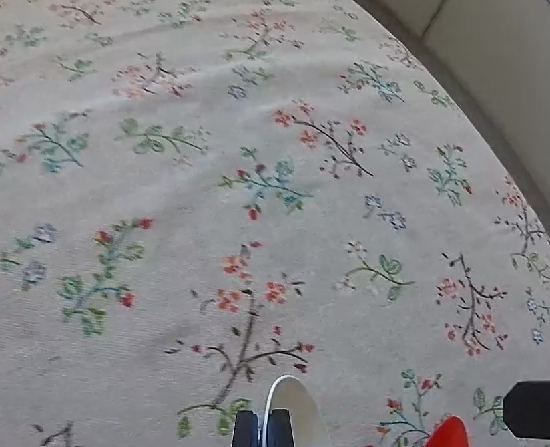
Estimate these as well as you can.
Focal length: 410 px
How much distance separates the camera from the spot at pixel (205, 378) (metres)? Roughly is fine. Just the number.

0.14

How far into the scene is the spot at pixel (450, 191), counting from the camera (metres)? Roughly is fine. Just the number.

0.23

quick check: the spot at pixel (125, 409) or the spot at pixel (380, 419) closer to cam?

spot at pixel (125, 409)

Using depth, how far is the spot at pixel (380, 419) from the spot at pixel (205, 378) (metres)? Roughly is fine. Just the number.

0.07

